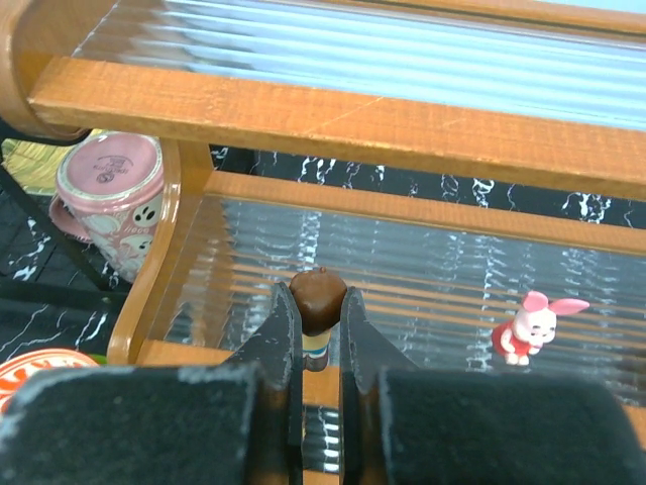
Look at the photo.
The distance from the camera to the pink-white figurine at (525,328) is 19.7cm.
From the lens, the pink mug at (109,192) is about 28.4cm away.
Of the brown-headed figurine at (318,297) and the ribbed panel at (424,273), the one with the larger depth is the ribbed panel.
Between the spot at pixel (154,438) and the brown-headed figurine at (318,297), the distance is 10.2cm.
